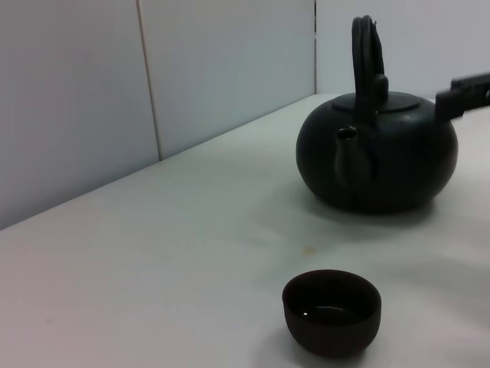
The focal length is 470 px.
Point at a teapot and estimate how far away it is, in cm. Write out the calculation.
Location: (375, 157)
Edges: (329, 101), (456, 162)
Size in the image = sqrt((456 - 329)^2 + (162 - 101)^2) = 141 px
Actual size ≈ 11.3 cm
Depth = focal length * actual size / size in the image = 470 * 11.3 / 141 = 37.7 cm
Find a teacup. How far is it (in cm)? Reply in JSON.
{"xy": [331, 310], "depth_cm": 27.1}
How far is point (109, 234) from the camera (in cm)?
40.0
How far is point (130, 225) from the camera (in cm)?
41.1
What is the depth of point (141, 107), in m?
0.53
